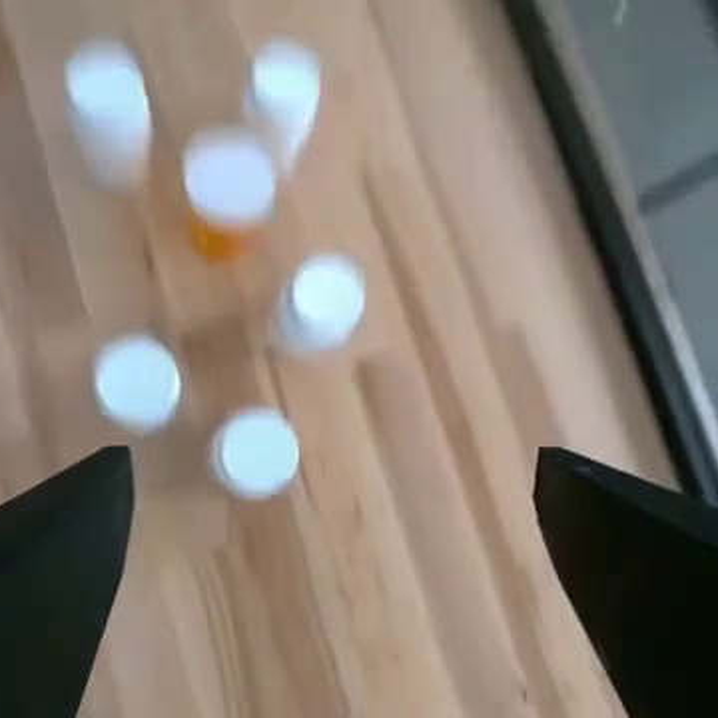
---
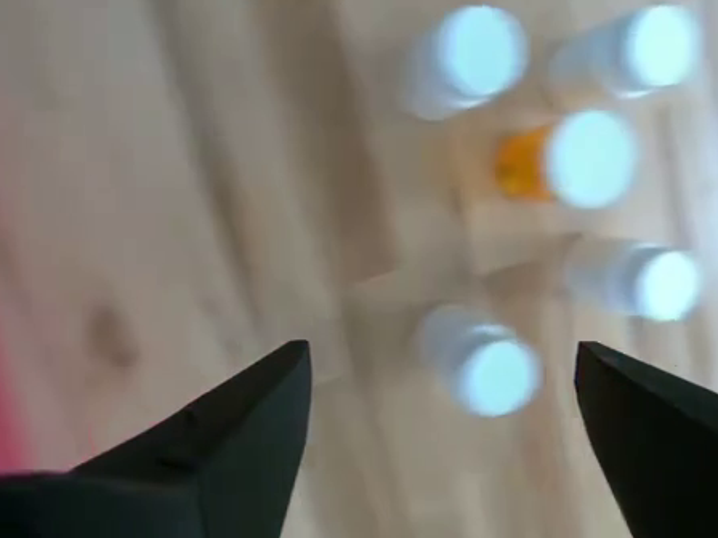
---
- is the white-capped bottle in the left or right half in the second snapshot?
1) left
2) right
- 2)
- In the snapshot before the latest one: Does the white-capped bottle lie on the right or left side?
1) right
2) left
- 2)
